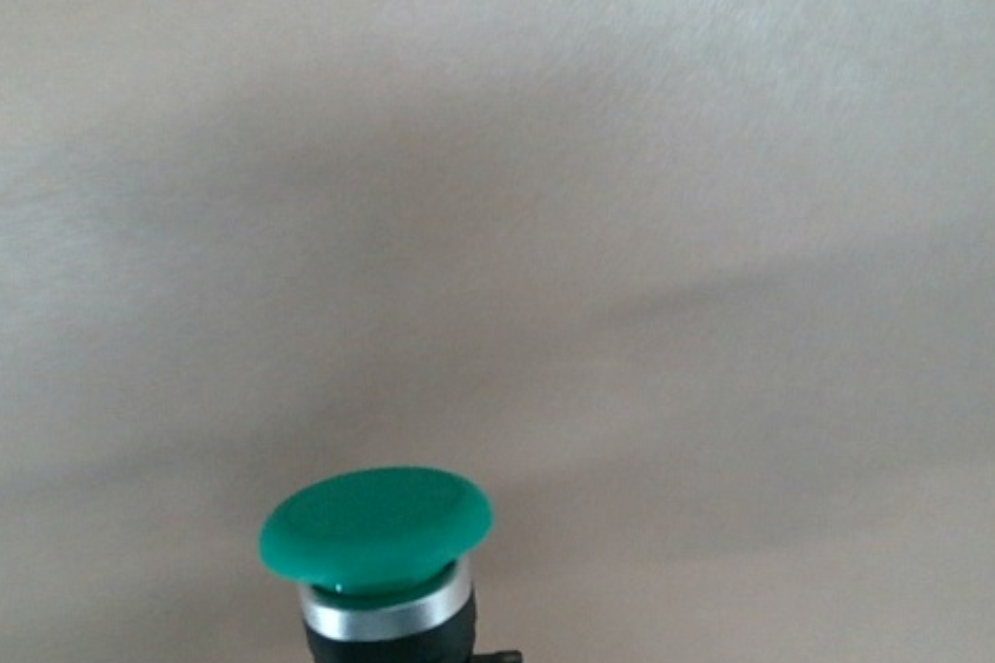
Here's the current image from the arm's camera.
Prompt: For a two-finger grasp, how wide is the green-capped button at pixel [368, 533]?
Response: 3.7 cm

